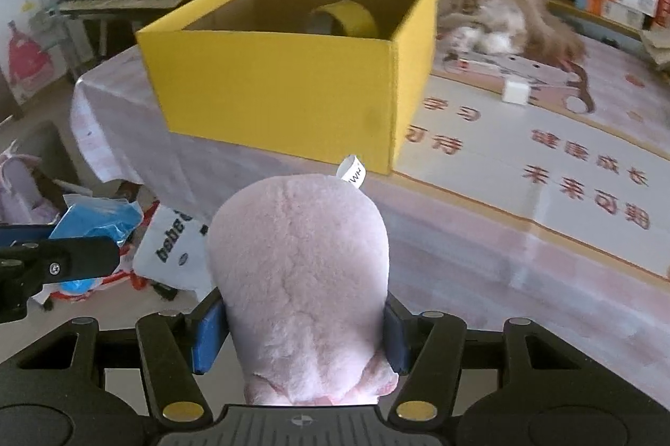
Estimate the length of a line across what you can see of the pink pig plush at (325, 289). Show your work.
Actual size ≈ 5.0 cm
Edge pixels: (222, 296), (387, 286)
Size in the image = √((387 - 222)² + (296 - 286)²) = 165 px
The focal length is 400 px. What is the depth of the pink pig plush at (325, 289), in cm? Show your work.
Depth = focal length · actual size / size in the image = 400 · 5.0 / 165 = 12.1 cm
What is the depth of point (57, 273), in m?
0.13
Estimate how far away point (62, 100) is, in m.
2.21
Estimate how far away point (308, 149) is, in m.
0.34
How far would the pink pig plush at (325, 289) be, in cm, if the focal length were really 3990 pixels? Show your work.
Depth = focal length · actual size / size in the image = 3990 · 5.0 / 165 = 120.9 cm
